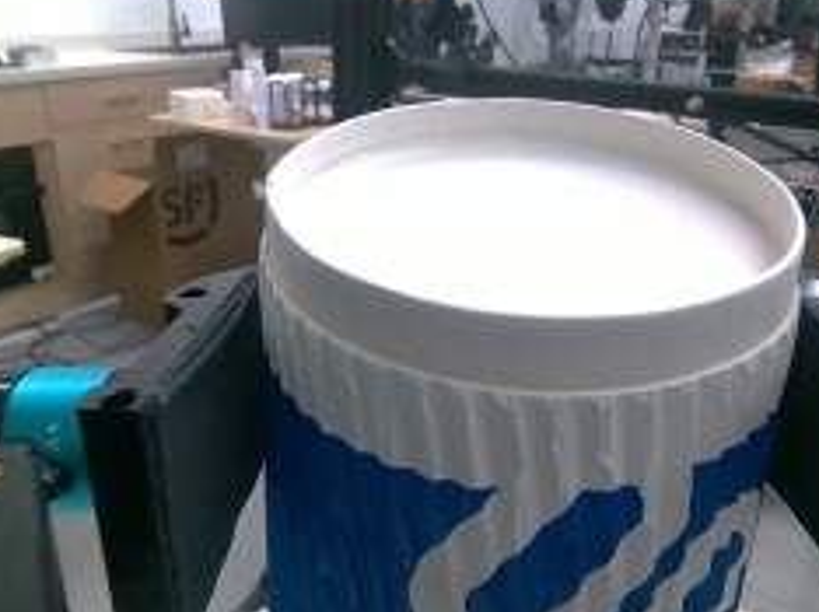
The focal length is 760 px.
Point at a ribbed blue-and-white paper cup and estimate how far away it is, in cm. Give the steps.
Position in the image: (533, 253)
Edges: (274, 416), (771, 416)
Span in pixels = 771 − 274 = 497 px
True span ≈ 5.4 cm
Distance = focal length × true span ÷ span in pixels = 760 × 5.4 ÷ 497 = 8.3 cm
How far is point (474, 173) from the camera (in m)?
0.098
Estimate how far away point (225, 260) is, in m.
2.632
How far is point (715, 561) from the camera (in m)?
0.083
